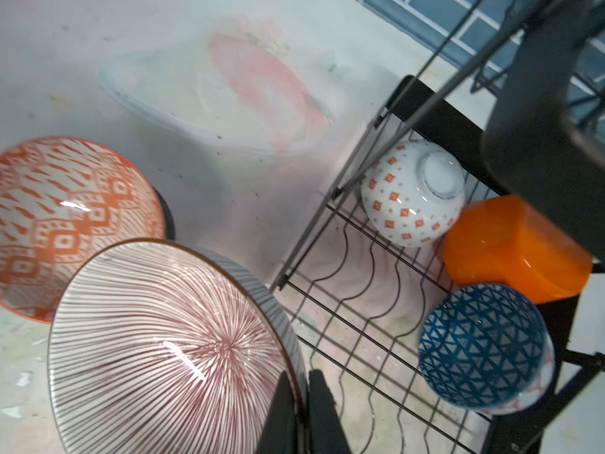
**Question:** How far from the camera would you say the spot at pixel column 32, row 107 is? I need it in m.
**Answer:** 0.265 m

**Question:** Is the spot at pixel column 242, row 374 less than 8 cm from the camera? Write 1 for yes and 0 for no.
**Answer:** 0

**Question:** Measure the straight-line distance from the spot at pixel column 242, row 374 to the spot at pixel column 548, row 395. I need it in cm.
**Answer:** 29.7 cm

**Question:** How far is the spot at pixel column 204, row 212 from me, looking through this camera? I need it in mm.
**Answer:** 279 mm

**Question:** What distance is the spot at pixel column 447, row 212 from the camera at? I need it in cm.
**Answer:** 25.8 cm

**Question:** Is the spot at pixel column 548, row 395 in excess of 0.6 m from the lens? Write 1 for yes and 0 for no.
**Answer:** 0

